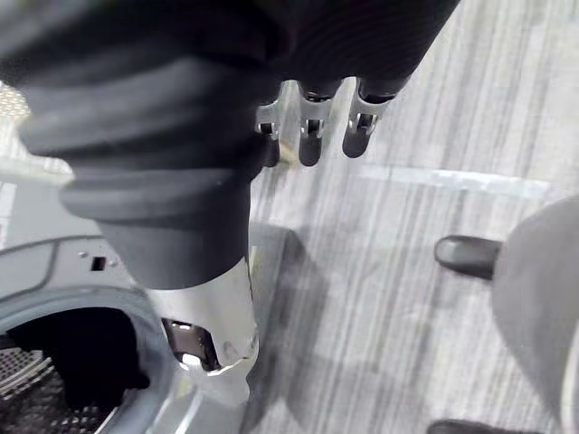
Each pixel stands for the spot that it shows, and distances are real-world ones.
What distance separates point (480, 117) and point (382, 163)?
0.632 ft

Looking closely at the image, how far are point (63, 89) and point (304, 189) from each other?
0.649m

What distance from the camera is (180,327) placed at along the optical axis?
74 millimetres

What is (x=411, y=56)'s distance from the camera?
0.294ft

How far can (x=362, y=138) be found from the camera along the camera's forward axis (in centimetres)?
16.4

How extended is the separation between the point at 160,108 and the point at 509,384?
0.661 m

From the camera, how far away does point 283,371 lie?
26.04 inches

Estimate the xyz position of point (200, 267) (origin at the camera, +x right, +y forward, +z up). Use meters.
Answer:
(-0.020, 0.066, -0.010)

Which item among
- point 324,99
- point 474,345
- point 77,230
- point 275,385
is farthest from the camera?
point 275,385

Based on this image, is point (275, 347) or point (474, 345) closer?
point (474, 345)

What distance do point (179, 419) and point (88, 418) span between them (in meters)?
0.145

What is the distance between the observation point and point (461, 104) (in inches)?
21.32

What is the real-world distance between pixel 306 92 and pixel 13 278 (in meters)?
0.295

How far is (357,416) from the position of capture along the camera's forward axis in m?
0.572

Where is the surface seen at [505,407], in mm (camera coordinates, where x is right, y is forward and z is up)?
(388, 466, -313)

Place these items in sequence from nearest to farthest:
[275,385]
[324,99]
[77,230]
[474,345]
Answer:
[324,99], [77,230], [474,345], [275,385]

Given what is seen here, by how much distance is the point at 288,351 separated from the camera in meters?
0.661

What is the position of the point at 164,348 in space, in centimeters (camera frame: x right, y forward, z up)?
(-17.8, 41.6, -18.5)

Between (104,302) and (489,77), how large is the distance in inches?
29.20

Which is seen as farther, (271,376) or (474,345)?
(271,376)

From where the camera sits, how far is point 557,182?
462 millimetres

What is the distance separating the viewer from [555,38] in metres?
0.478

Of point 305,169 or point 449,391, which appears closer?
point 449,391
